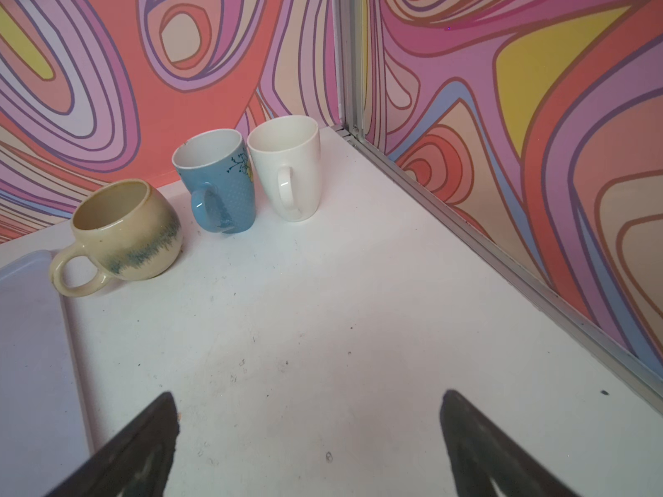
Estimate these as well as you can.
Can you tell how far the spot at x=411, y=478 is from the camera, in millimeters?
That's 185 millimeters.
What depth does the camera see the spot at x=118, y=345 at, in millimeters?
It's about 263 millimeters away.
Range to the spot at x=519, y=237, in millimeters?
Approximately 327 millimeters.
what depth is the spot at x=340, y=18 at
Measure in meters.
It's 0.454 meters away.
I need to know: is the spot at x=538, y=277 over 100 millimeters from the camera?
yes
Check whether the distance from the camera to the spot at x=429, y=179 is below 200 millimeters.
no
